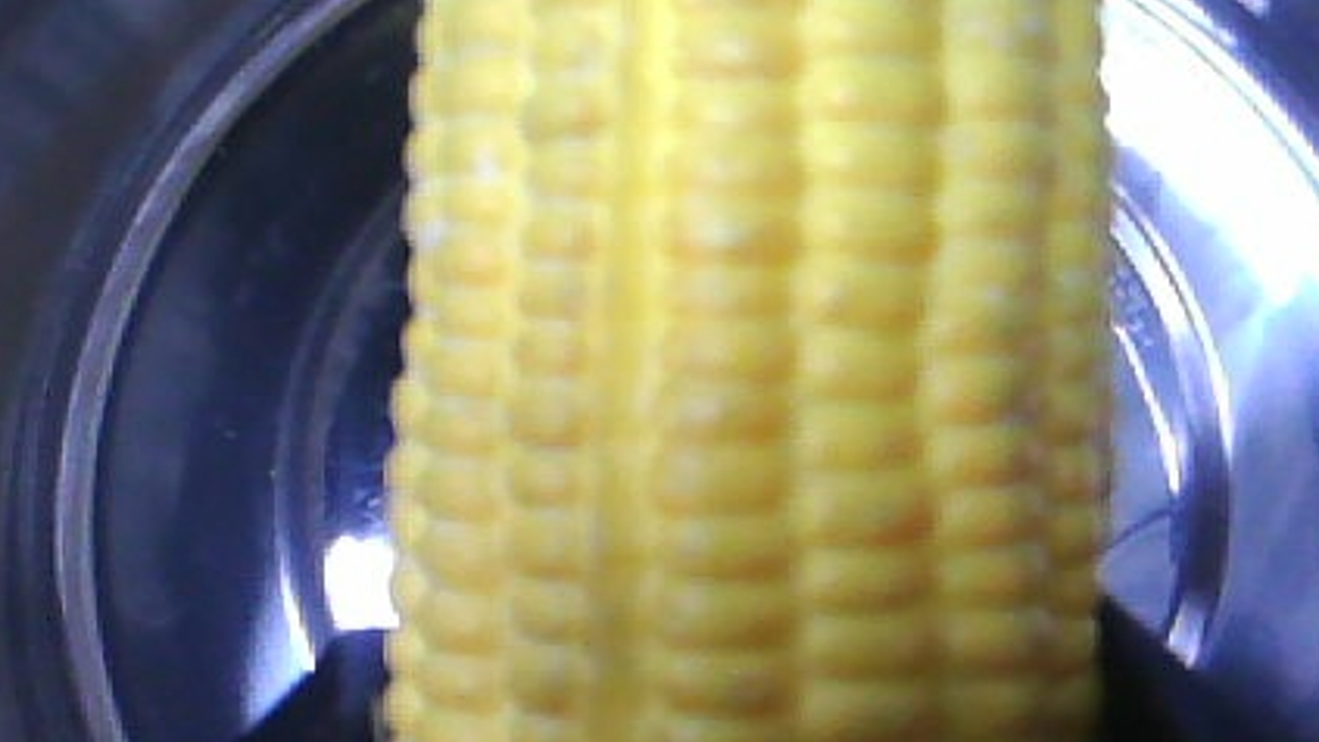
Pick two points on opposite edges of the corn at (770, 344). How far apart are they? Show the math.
Actual size ≈ 4.6 cm
Endpoints: (407, 338), (1102, 351)
Apparent size = √((1102 - 407)² + (351 - 338)²) = 695 px
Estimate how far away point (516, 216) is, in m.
0.094
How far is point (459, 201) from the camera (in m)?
0.097
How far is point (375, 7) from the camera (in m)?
0.221
